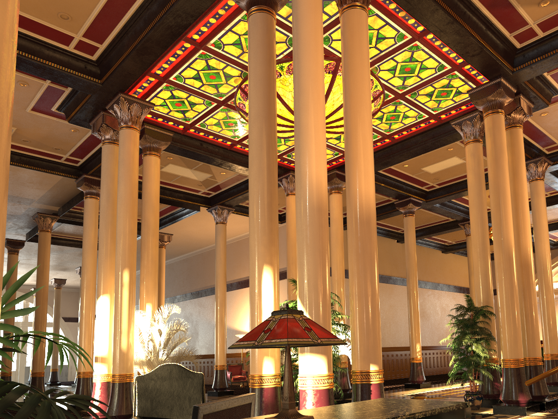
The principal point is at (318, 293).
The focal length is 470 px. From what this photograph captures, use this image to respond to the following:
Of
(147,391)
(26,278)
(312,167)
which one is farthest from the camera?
(312,167)

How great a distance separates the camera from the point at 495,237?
8.42 meters

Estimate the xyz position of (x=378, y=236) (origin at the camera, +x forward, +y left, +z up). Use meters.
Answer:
(20.04, -2.62, 2.43)

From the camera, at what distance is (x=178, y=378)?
13.0 ft

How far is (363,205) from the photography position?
5.52 m

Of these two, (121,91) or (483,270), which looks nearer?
(121,91)

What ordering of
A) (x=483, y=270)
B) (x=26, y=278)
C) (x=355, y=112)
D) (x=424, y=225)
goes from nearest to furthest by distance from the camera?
(x=26, y=278)
(x=355, y=112)
(x=483, y=270)
(x=424, y=225)

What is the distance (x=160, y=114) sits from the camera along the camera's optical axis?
9.83 m

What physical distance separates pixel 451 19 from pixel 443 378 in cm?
1415

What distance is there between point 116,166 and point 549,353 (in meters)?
10.7

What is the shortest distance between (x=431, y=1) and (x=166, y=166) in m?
8.12

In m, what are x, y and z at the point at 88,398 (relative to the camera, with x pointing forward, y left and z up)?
(1.69, 0.81, -0.37)

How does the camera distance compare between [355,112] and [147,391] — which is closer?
[147,391]

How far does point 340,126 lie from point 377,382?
20.1 feet

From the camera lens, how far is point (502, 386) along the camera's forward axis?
815 cm

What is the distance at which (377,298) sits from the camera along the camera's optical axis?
546 cm

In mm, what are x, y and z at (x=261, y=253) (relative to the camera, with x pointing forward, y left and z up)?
(5459, 634, 467)

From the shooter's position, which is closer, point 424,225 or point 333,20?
point 333,20

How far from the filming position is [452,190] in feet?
48.4

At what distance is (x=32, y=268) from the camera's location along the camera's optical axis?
1000 inches

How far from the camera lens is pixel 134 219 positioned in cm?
853

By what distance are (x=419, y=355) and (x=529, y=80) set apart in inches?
320

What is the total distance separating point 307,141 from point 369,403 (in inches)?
136
